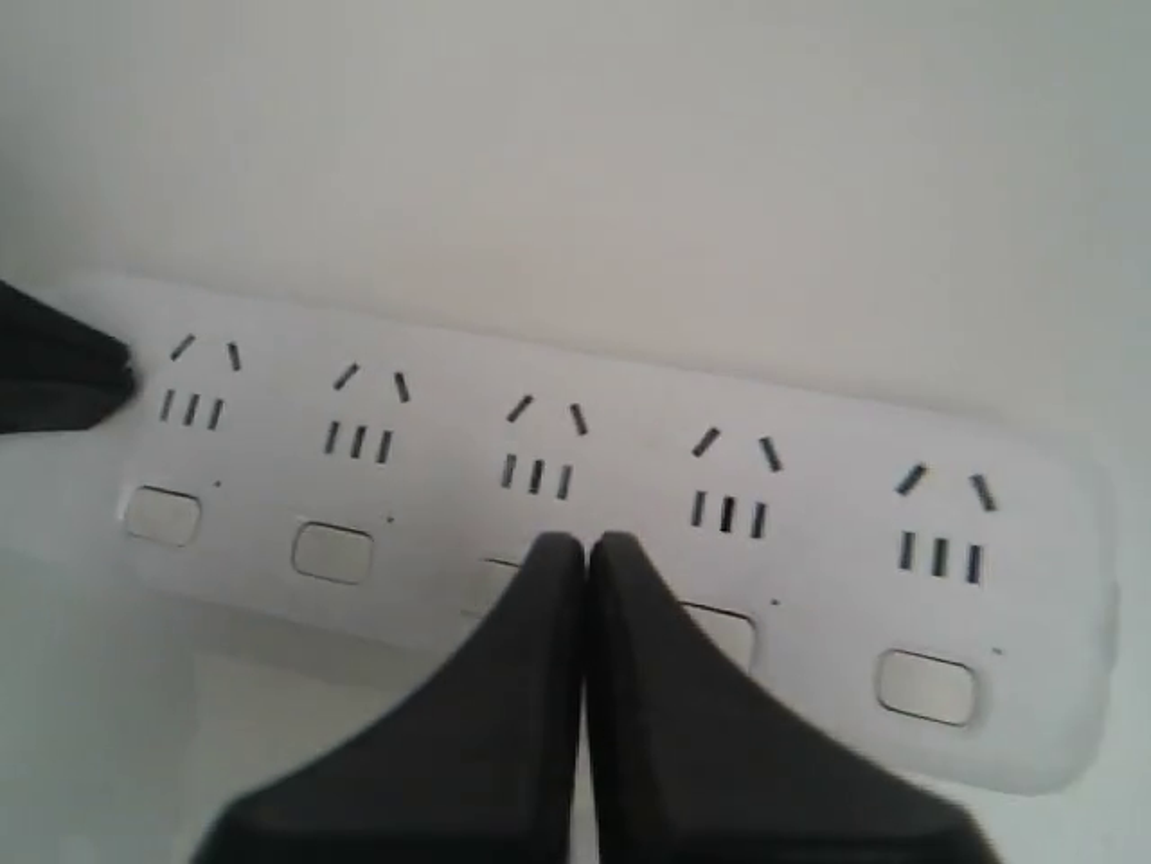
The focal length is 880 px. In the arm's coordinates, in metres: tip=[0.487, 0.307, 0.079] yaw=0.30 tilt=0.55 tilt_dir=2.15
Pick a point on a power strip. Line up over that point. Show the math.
Power strip: at (346, 472)
Where the gripper would land: (640, 599)
Error right in the picture ≈ -0.068 m
Error up in the picture ≈ 0.030 m
Picture right, in the arm's axes = (cos(yaw), sin(yaw)) = (cos(0.30), sin(0.30)) = (0.955, 0.296)
Picture up, in the arm's axes = (-sin(yaw), cos(yaw)) = (-0.296, 0.955)
Move = error right × picture right + error up × picture up = -0.068 × (0.955, 0.296) + 0.030 × (-0.296, 0.955) = (-0.074, 0.009) m
New position = tip + move = (0.487, 0.307) + (-0.074, 0.009) = (0.413, 0.316) m
Distance to move = √((-0.074)² + 0.009²) = 0.075 m
Lined up to begin with (within 0.02 m)? 0.075 ≥ 0.02, so no
